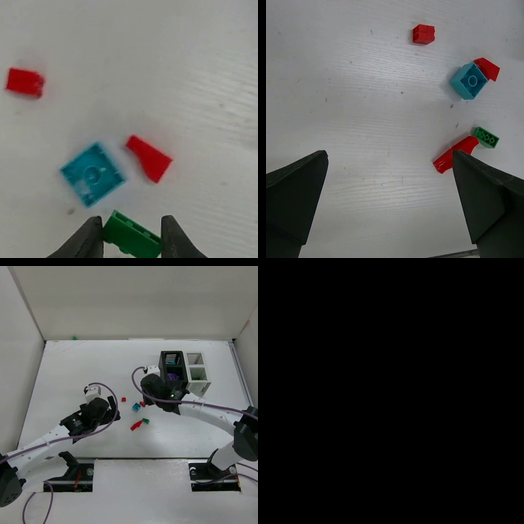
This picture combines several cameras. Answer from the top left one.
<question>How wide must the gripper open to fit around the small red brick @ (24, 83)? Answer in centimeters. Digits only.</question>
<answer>1.7</answer>
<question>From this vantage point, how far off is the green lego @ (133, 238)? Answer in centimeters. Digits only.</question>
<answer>15.2</answer>
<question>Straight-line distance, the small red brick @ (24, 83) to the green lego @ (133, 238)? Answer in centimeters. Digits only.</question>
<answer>15.4</answer>
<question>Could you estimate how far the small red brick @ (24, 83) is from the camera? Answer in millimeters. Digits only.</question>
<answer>256</answer>
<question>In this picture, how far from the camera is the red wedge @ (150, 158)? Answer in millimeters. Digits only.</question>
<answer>252</answer>
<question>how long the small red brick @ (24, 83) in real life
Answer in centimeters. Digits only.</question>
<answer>2.4</answer>
